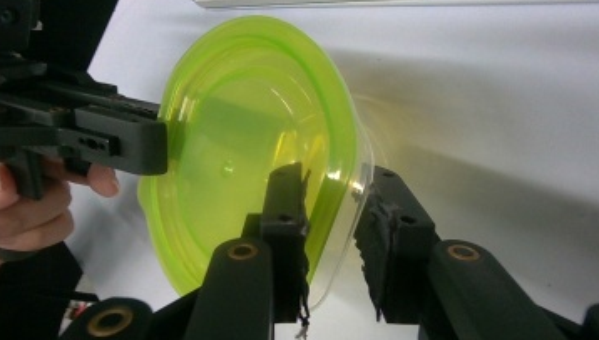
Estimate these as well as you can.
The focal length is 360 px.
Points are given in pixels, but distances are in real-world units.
distance from the spot at (477, 12) to the spot at (445, 270) is roughly five inches
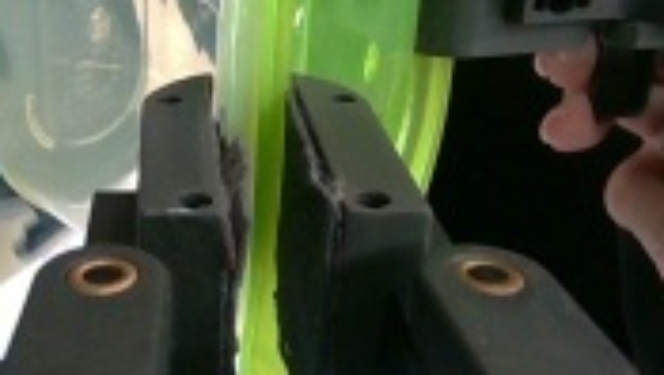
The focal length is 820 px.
distance from the spot at (51, 172) to the spot at (210, 267) is roughly four inches
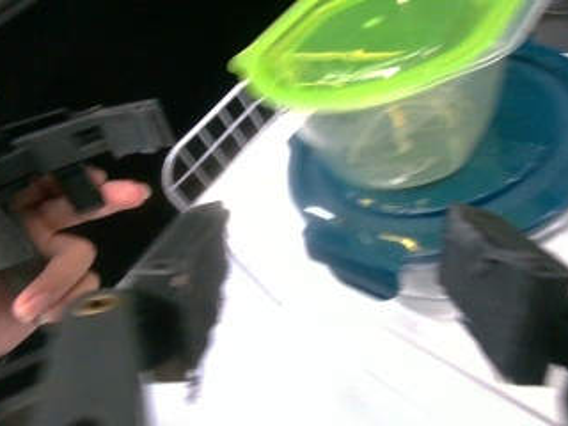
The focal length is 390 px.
distance from the spot at (167, 332) to the spot at (102, 55) is roughly forty-four inches
